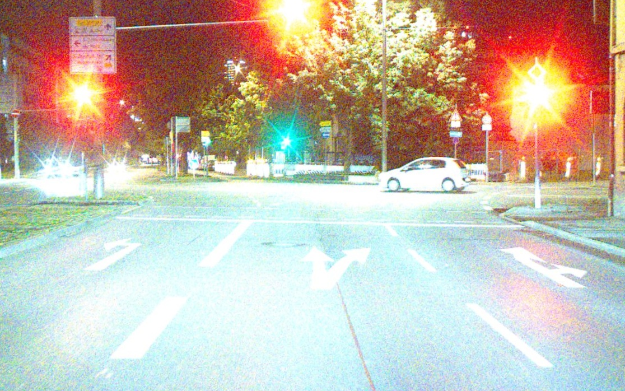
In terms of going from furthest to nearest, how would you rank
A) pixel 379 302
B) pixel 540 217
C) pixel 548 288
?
pixel 540 217 → pixel 548 288 → pixel 379 302

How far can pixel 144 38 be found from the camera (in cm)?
2945

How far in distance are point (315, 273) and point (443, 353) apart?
517cm

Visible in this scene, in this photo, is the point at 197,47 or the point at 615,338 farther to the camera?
the point at 197,47

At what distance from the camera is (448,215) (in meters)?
25.7

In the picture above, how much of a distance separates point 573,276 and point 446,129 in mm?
48685

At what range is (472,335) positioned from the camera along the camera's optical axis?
8.22 meters

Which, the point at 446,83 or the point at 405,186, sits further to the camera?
the point at 446,83

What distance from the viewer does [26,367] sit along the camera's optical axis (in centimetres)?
672

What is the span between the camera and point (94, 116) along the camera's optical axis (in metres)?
28.8

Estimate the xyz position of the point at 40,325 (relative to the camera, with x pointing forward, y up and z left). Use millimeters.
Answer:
(8548, -1174, 2581)

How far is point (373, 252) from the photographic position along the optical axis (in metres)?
15.5

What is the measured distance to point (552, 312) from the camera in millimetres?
9663

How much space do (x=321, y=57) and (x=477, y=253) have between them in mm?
43317

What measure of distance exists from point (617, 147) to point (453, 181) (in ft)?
55.8

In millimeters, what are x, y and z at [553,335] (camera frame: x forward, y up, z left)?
(8370, -1218, -2198)

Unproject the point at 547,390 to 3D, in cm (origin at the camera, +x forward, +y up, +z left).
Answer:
(636, -129, -163)

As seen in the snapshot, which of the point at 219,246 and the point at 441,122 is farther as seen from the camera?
the point at 441,122

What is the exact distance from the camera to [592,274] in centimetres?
1294

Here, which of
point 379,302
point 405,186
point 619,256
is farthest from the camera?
point 405,186

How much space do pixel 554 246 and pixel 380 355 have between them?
34.0ft

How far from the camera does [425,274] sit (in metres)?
12.7

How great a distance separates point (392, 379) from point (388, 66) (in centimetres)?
5282
